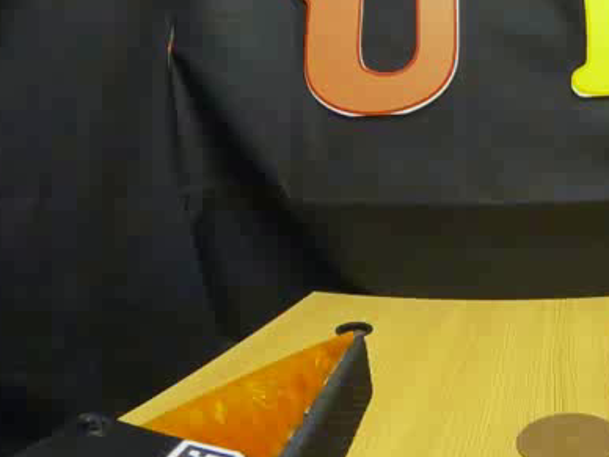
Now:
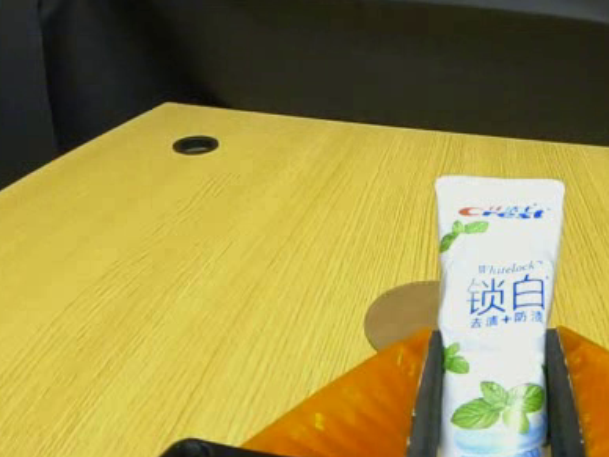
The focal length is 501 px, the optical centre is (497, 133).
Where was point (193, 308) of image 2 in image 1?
[391, 456]
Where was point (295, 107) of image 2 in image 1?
[428, 289]
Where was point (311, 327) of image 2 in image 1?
[481, 455]
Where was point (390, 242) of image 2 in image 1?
[529, 387]
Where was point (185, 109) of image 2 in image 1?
[333, 297]
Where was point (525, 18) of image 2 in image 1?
[608, 198]
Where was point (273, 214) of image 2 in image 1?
[434, 383]
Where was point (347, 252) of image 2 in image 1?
[497, 408]
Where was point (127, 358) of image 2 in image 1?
out of view
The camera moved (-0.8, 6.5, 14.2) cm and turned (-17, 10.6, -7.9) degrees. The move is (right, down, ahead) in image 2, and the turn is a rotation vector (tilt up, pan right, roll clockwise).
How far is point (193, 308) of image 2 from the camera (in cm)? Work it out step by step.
Same point in image 1: (391, 456)
Lens distortion: too large to triangulate
Estimated depth ≈ 25.3 cm
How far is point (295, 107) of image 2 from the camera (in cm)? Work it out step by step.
Same point in image 1: (428, 289)
Lens distortion: too large to triangulate
Estimated depth ≈ 61.8 cm
